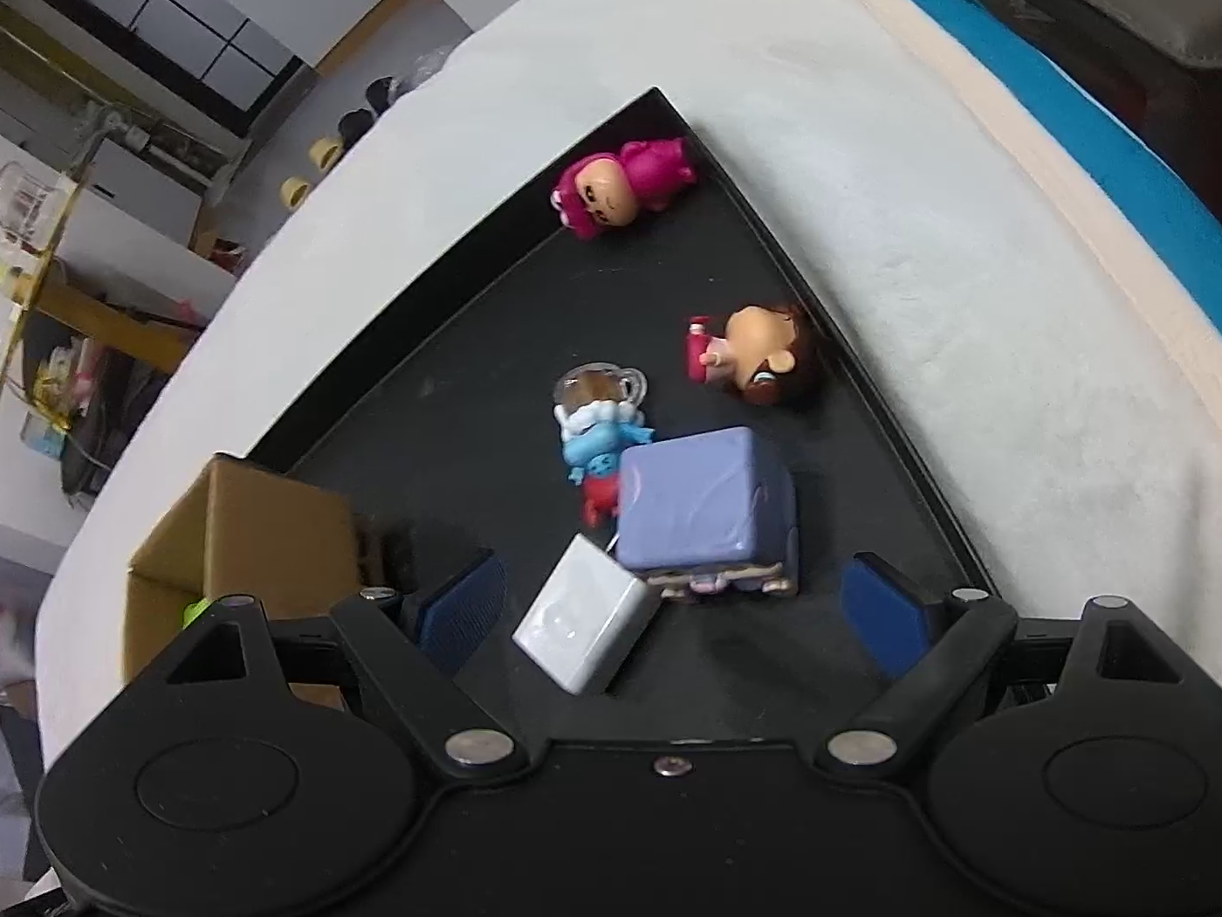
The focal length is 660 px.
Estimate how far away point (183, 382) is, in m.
0.56
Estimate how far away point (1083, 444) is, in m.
0.16
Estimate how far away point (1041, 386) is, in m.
0.17
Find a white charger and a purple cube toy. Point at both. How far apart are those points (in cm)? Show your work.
White charger: at (593, 610), depth ≈ 20.3 cm
Purple cube toy: at (709, 522), depth ≈ 17.1 cm
Difference in the image plane ≈ 5.0 cm
Depth difference = 20.3 - 17.1 = 3.2 cm
Distance = √(difference in the image plane² + depth difference²) = √(5.0² + 3.2²) = 5.9 cm
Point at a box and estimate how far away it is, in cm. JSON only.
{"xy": [253, 530], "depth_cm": 21.9}
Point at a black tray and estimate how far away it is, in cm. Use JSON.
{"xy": [428, 420], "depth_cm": 30.9}
